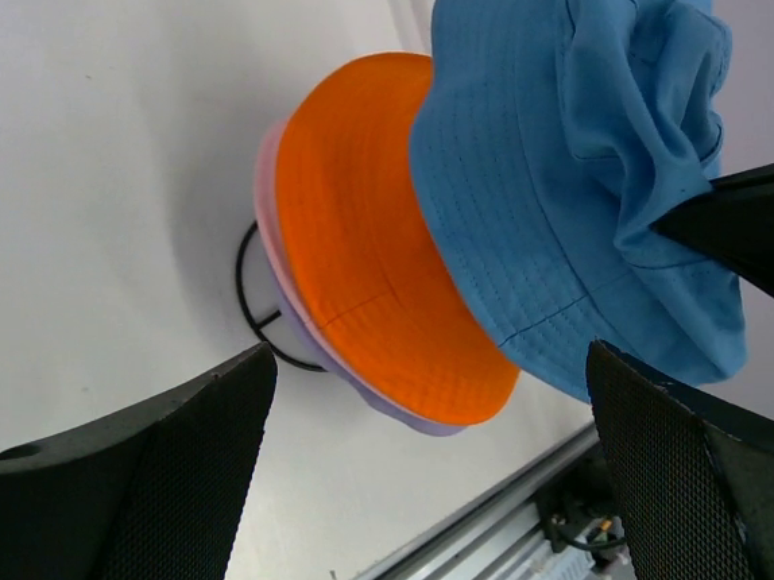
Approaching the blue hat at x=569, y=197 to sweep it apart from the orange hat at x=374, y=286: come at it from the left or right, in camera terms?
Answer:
left
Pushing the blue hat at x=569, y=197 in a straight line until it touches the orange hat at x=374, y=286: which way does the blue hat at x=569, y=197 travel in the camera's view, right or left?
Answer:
left
